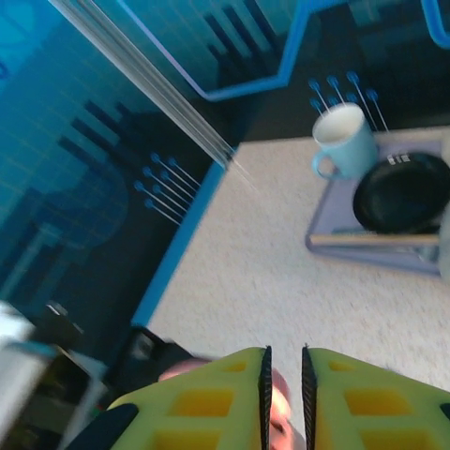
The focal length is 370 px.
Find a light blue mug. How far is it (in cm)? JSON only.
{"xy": [342, 133], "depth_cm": 60.0}
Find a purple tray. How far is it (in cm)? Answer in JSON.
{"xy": [334, 213], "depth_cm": 61.5}
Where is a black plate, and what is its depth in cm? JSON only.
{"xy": [405, 191], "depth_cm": 55.2}
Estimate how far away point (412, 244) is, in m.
0.51
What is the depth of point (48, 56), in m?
0.63
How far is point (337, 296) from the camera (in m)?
0.54
